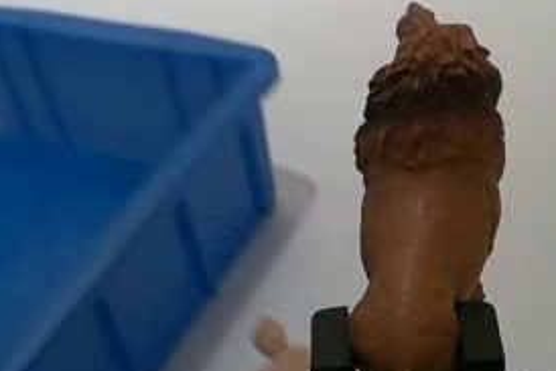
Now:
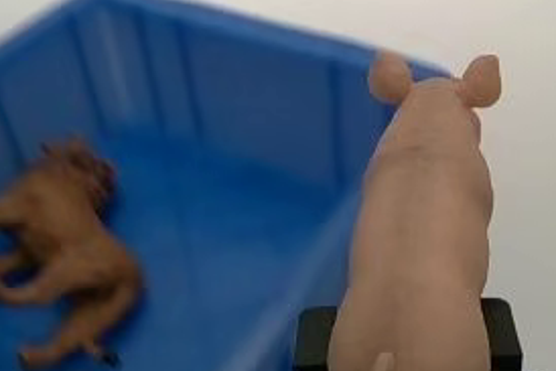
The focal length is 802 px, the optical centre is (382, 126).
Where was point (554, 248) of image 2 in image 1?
hidden
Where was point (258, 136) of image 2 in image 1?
[114, 132]
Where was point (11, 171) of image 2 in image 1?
out of view
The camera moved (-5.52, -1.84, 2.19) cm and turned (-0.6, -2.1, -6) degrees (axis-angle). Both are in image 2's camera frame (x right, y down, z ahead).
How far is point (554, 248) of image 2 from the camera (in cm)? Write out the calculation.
In image 1: hidden, so can't triangulate
Estimated depth ≈ 32.6 cm
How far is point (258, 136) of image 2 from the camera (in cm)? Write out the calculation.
In image 1: (114, 132)
Lens distortion: small
Corrected for the turn = (114, 132) rotated by (0.6, 2.1, 6) degrees = (147, 97)
Parallax in x = 147 - 258 = -111 px
Pixels from centre = 147 - 382 = -235 px
Depth = (focal length * move right - pixels from centre * move ahead) / parallax = (802 * (-5.52) - (-235) * 2.19) / (-111) = (-4427.04 - (-514.65)) / (-111) = -3912.39 / (-111) = 35.2 cm
